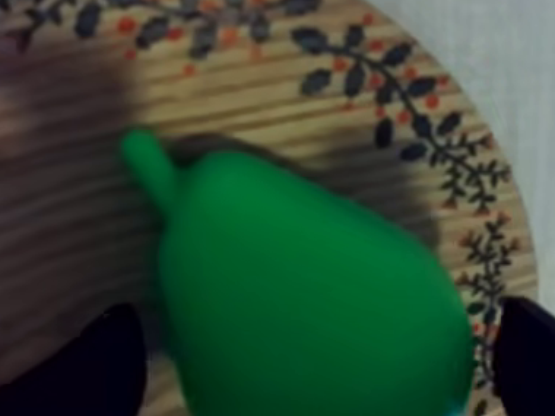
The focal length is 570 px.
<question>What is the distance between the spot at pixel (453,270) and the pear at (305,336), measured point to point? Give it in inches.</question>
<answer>Approx. 3.4 inches.</answer>
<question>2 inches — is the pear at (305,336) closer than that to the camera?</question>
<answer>Nope.</answer>
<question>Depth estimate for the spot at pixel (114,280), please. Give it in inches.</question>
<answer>Approx. 5.6 inches.</answer>
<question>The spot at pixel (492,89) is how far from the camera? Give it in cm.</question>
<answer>Approx. 17.0 centimetres.</answer>
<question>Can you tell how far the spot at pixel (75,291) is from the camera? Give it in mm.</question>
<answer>Approx. 138 millimetres.</answer>
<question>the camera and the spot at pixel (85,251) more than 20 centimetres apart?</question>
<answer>Nope.</answer>
